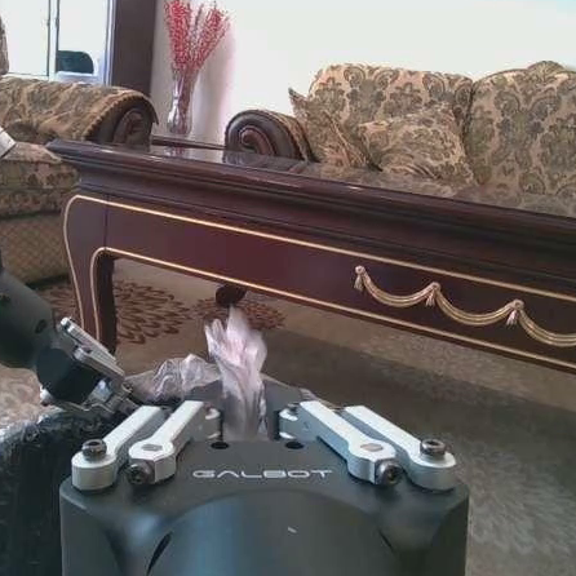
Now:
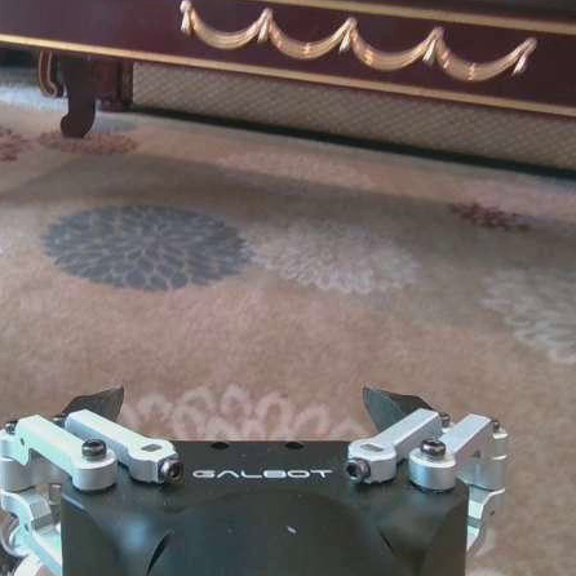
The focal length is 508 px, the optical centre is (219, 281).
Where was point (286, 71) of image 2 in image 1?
[450, 333]
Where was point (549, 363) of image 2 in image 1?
out of view
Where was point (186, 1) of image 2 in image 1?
[361, 266]
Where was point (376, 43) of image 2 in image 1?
[541, 322]
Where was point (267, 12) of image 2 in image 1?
[436, 283]
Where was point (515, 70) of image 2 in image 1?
out of view
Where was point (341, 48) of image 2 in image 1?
[508, 322]
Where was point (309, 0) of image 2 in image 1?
[477, 279]
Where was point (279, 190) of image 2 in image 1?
[423, 390]
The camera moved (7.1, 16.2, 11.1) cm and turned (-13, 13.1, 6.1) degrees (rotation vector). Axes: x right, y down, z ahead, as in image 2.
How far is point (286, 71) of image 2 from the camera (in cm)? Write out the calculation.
Same point in image 1: (450, 333)
Lens distortion: small
Corrected for the turn = (450, 333) rotated by (13, -13.1, -6.1) degrees = (320, 200)
Disparity in y = 200 - 71 = 129 px
Pixels from centre = 200 - 281 = -81 px
Depth = (focal length * move down - pixels from centre * move ahead) / disparity = (508 * 16.2 - (-81) * 11.1) / 129 = (8229.6 - (-899.1)) / 129 = 9128.7 / 129 = 70.8 cm
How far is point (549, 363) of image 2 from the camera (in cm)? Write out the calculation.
Same point in image 1: out of view, so can't triangulate
Depth by eye ~ 69.2 cm
